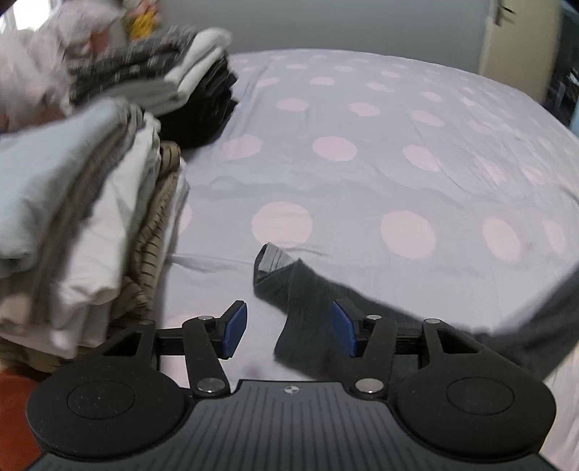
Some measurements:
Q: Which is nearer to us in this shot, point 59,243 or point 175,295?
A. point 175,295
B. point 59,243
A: B
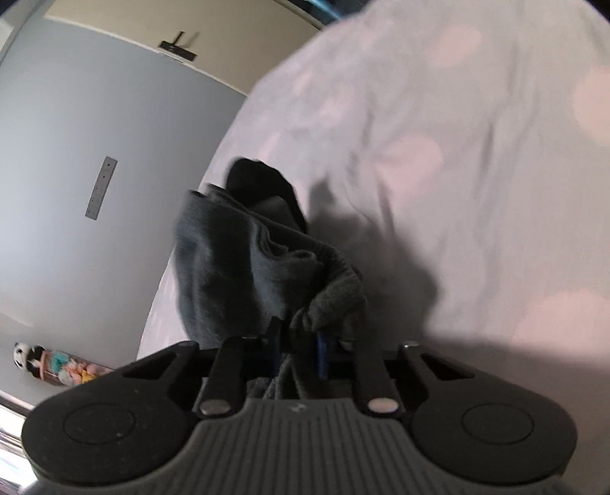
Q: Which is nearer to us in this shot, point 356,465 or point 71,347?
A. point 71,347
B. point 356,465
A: B
